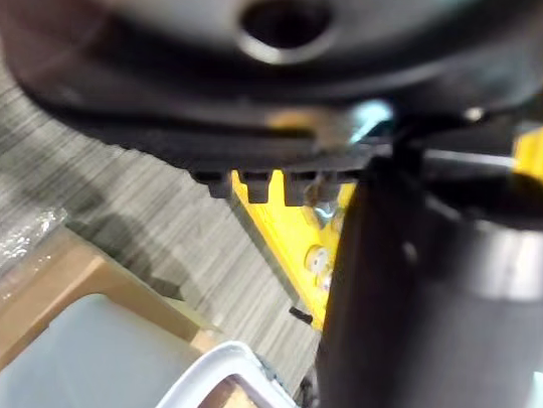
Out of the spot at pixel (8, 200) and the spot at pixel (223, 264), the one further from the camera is the spot at pixel (223, 264).
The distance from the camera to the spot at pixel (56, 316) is 17.9 in.
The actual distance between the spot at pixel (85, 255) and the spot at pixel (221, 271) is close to 23.3 in.
